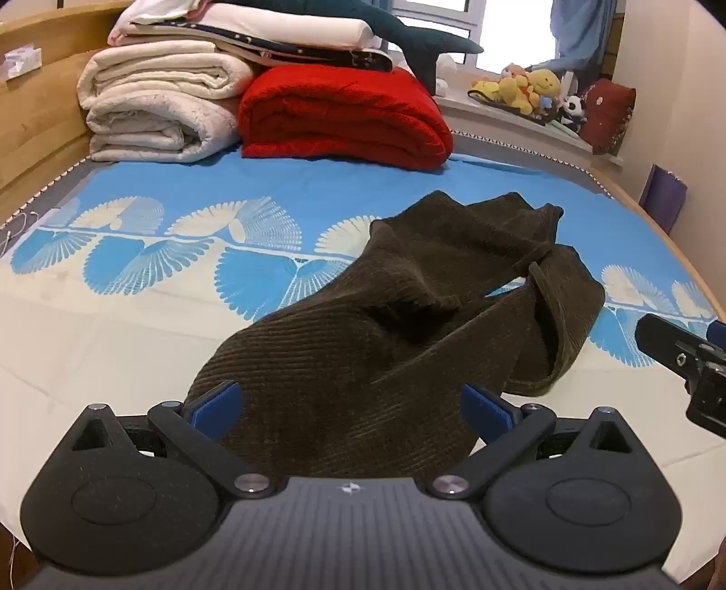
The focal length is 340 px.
Depth-wise, which is further back, the surface at <124, 236> or the surface at <223, 90>?
surface at <223, 90>
what's the real distance the surface at <395, 530> to the surface at <223, 90>
(in metres) Number only.
1.026
How far apart are the surface at <277, 327> and the surface at <122, 386> in real space, point to point, in metres? Number only.
0.228
need distance the surface at <168, 176> to the surface at <124, 236>
(in metres) Number only.
0.289
Who is nearer to the camera, the surface at <277, 327> or the surface at <168, 176>?
surface at <277, 327>
